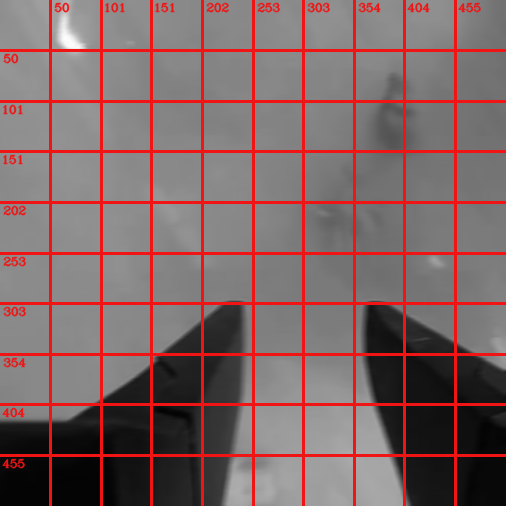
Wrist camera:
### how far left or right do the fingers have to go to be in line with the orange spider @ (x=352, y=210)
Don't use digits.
right by eighteen millimetres

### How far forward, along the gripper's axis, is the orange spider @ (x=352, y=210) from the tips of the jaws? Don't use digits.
sixty-two millimetres

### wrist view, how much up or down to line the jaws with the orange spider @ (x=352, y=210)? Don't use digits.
up by twelve millimetres

